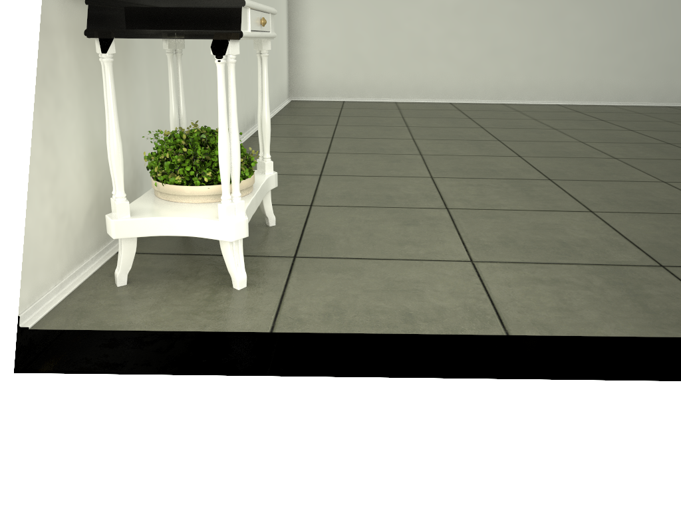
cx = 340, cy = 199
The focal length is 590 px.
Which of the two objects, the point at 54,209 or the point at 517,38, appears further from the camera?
the point at 517,38

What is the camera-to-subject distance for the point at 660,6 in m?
6.33

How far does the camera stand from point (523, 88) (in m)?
6.62

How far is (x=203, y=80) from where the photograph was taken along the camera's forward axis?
311cm

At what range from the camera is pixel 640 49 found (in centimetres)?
646

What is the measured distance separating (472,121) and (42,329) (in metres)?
4.28

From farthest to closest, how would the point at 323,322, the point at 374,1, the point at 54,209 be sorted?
the point at 374,1 → the point at 54,209 → the point at 323,322

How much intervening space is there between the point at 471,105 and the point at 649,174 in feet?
11.0

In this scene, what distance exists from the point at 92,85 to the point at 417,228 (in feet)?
4.09

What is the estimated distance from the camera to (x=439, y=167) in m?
3.34

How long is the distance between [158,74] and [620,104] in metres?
5.75

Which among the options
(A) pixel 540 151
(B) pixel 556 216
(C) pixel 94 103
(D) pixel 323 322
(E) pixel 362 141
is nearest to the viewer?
(D) pixel 323 322

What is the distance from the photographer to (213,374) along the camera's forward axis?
145 cm

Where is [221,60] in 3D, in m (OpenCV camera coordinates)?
(-0.31, -0.36, 1.52)

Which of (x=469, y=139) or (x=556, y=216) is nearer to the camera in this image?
(x=556, y=216)

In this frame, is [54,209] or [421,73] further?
[421,73]

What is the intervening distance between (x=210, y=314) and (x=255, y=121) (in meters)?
3.23

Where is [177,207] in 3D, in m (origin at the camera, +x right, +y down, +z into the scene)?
(-0.49, 0.02, 1.75)

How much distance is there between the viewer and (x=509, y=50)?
21.4ft

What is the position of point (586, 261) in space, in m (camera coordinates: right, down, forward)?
(0.81, 0.20, 1.95)

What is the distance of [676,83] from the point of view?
6538mm

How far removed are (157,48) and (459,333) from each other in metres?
1.71

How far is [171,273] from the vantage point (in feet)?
5.93
